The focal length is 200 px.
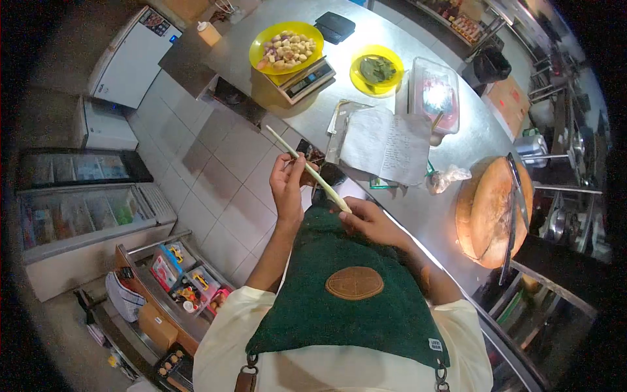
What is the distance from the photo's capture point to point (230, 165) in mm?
1498

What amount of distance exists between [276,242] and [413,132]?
45.3 cm

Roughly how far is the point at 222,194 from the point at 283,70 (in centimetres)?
132.9

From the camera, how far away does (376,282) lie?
0.257 metres

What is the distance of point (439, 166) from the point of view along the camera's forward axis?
1.731 ft

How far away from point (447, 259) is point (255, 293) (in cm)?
66.3

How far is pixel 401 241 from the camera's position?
362mm

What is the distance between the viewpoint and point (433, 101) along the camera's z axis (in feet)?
1.494

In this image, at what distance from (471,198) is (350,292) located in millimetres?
490

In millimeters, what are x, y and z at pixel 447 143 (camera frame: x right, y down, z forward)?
(446, -177, 536)

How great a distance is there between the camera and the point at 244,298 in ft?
1.190

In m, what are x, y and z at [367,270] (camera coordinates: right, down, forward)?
(0.088, 0.116, 0.296)

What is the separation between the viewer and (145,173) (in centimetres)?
166.8

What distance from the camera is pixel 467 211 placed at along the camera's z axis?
0.472 m

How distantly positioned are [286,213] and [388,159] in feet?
1.150

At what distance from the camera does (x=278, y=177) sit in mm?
388

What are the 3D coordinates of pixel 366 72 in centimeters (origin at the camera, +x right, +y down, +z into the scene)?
(17.0, -39.1, 52.5)
